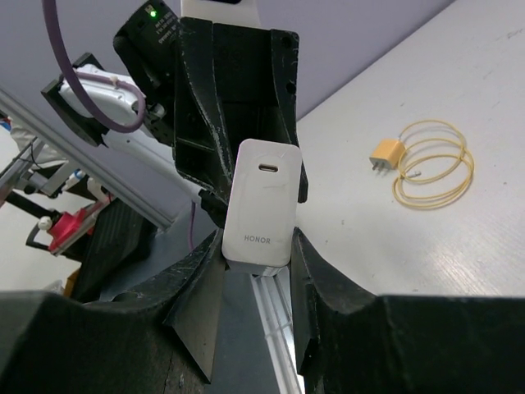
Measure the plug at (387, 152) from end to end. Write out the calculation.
True size ≈ 5.7 cm
Edges: (379, 169), (395, 139)
Size in the image = √((395 - 379)² + (169 - 139)²) = 34 px
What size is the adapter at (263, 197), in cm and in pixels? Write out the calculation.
True size ≈ 5.8 cm
Edges: (253, 273), (271, 142)
Size in the image = √((271 - 253)² + (273 - 142)²) = 132 px
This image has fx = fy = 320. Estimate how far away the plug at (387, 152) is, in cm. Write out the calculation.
Depth = focal length · true size / size in the image = 320 · 5.7 / 34 = 53.6 cm
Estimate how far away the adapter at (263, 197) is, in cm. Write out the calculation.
Depth = focal length · true size / size in the image = 320 · 5.8 / 132 = 14.1 cm
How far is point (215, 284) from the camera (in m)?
0.122
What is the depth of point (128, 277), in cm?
84.2
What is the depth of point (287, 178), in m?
0.140
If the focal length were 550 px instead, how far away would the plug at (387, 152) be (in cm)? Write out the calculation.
Depth = focal length · true size / size in the image = 550 · 5.7 / 34 = 92.2 cm
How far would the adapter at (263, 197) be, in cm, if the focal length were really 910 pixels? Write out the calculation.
Depth = focal length · true size / size in the image = 910 · 5.8 / 132 = 40.0 cm
